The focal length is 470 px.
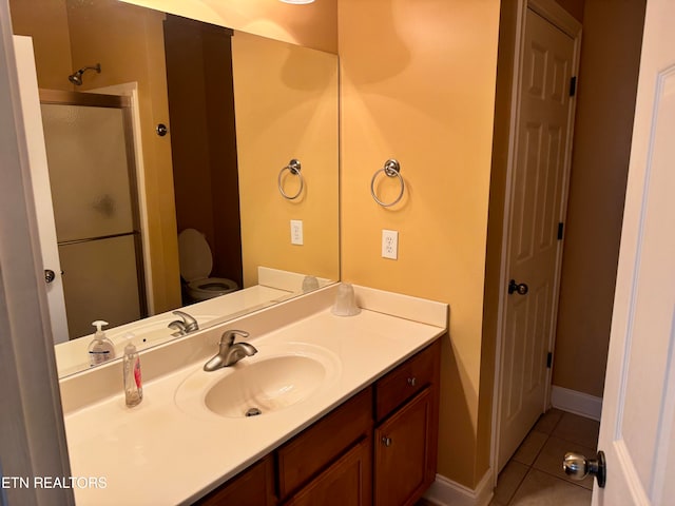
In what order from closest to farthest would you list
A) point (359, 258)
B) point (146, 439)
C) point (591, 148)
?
point (146, 439)
point (359, 258)
point (591, 148)

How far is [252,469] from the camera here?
1099 mm

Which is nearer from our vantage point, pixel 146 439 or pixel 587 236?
pixel 146 439

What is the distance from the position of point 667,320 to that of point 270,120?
1.63 m

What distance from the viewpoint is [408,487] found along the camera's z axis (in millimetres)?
1798

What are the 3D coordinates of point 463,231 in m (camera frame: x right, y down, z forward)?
(0.48, -0.08, 1.76)

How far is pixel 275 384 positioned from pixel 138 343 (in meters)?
0.47

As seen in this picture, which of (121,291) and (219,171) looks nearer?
(121,291)

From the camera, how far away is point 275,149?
198 centimetres

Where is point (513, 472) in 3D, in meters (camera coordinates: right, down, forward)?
(0.84, 1.06, 2.24)

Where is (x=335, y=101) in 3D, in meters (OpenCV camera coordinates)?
(-0.01, -0.66, 2.02)

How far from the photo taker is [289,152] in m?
2.01

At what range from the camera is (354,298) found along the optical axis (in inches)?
81.7

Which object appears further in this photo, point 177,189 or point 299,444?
point 177,189

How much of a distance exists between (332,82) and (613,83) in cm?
147

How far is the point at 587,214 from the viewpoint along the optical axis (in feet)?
8.29

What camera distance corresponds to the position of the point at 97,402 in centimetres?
130

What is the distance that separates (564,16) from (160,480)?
2.40 metres

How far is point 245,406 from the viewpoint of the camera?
1.52 meters

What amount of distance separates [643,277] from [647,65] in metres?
0.35

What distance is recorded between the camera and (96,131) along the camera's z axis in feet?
4.32

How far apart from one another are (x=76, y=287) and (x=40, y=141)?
1.33 feet

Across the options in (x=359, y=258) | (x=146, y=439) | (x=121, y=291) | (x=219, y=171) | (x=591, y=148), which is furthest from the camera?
(x=591, y=148)
